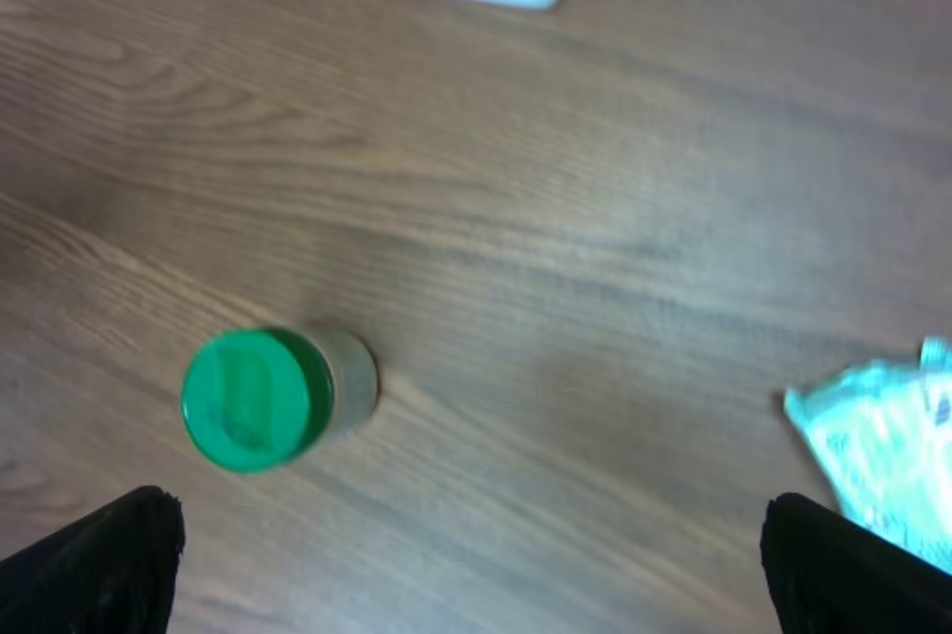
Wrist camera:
<question>How far is the green-lidded jar beyond where the jaws currently end, along the gripper axis?</question>
<answer>14.9cm</answer>
<question>I need to center on the green-lidded jar. Shift left or right?</question>
<answer>left</answer>
<question>Is the teal packet near (893, 424) positioned to the left or right of the gripper in this frame?</question>
<answer>right</answer>
<question>Estimate the distance between the camera and the teal packet near (893, 424).</question>
<answer>26.5cm</answer>
